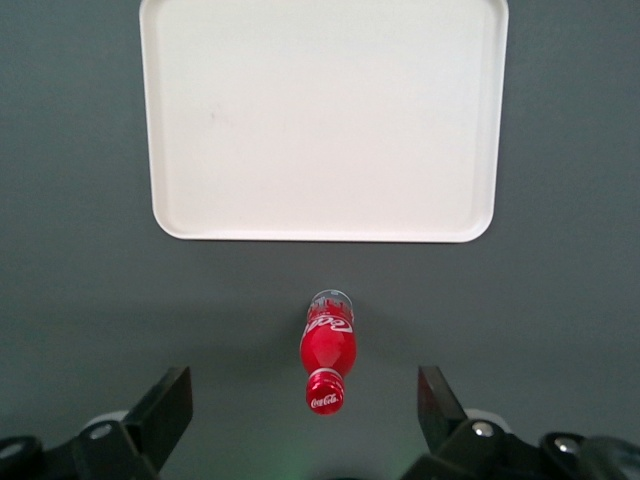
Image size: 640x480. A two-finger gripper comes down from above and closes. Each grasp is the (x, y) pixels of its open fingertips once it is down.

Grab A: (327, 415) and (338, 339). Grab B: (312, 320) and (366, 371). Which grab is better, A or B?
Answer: A

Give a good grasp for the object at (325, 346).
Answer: [[296, 354], [353, 401]]

